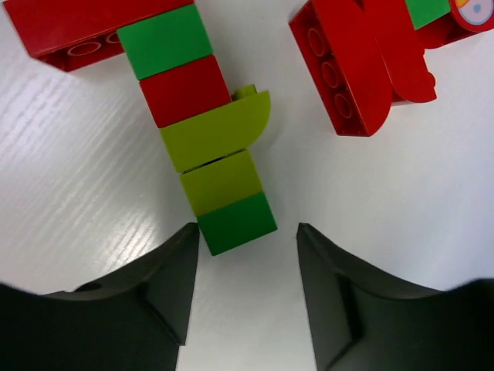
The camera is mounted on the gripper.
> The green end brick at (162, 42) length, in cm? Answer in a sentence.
End to end, the green end brick at (162, 42) spans about 3.1 centimetres.
